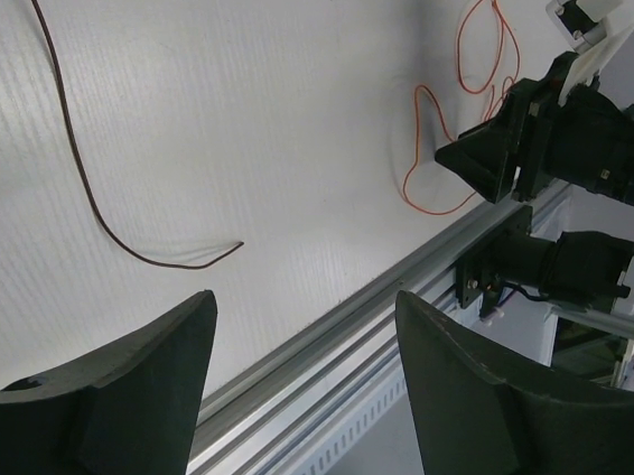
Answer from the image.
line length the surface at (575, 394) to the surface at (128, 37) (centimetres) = 22
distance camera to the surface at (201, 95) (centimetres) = 23
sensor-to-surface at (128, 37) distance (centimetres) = 20
